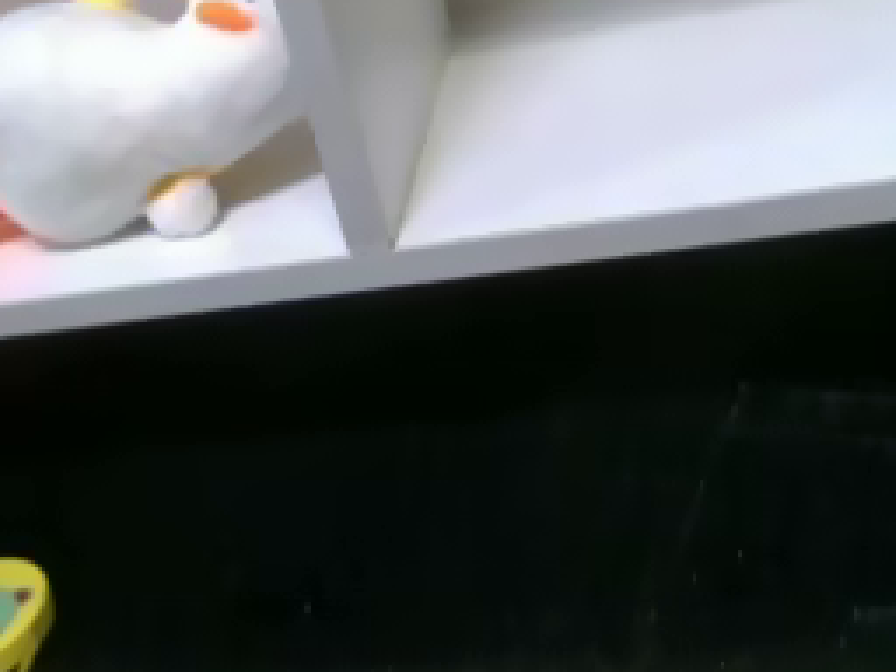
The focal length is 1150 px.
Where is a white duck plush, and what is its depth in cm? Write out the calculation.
Pixel: (117, 106)
Edges: (37, 8), (91, 240)
Size in pixels = sqrt((91 - 37)^2 + (240 - 8)^2) = 238 px
Actual size: about 7.5 cm
Depth = focal length * actual size / size in pixels = 1150 * 7.5 / 238 = 36.2 cm
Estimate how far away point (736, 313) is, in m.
0.401
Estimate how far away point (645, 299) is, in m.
0.421
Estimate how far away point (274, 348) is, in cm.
45.7
